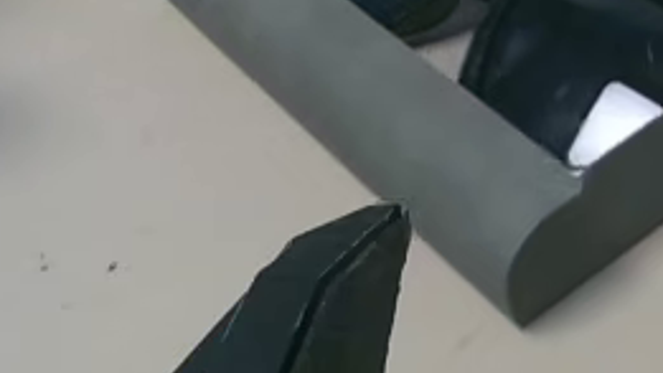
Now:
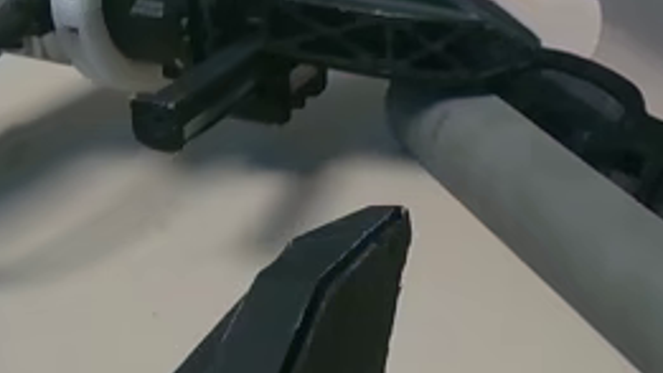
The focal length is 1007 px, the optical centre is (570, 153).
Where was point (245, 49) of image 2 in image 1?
moved
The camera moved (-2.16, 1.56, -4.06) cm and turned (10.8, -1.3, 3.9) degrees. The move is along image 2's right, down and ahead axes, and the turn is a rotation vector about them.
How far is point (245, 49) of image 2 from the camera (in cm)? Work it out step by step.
Same point in image 1: it moved, so can't triangulate
Estimated depth ≈ 27.9 cm
